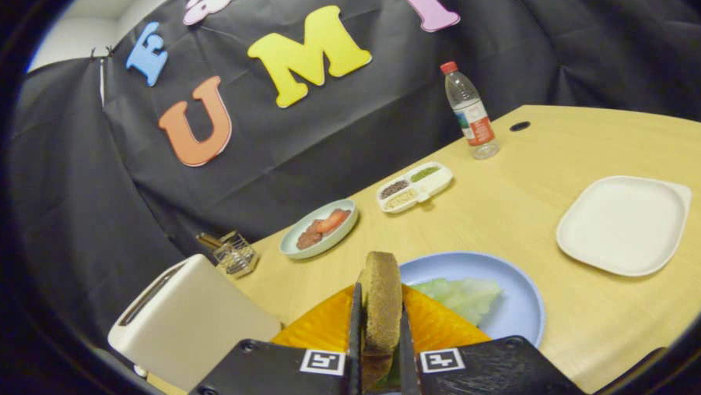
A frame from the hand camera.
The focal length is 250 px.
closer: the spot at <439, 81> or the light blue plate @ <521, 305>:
light blue plate @ <521, 305>
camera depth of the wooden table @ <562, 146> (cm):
33.4
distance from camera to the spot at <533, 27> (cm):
52.9
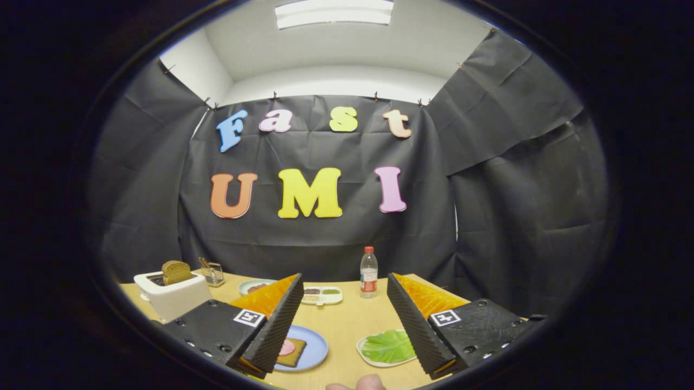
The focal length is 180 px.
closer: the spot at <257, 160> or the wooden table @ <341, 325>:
wooden table @ <341, 325>
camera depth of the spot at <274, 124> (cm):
101.6
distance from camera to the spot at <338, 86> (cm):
115.7
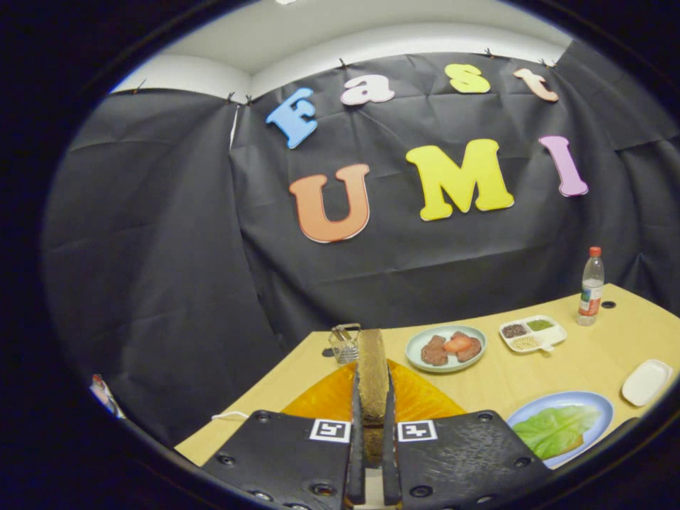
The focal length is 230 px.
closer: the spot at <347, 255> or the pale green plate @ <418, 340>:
pale green plate @ <418, 340>
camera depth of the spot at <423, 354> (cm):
48.2
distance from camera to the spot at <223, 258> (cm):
80.0
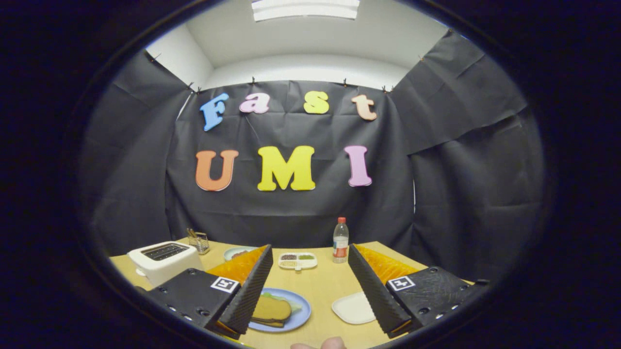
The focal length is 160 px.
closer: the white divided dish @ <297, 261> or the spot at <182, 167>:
white divided dish @ <297, 261>
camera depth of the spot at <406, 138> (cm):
99.8
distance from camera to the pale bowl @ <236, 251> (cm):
59.8
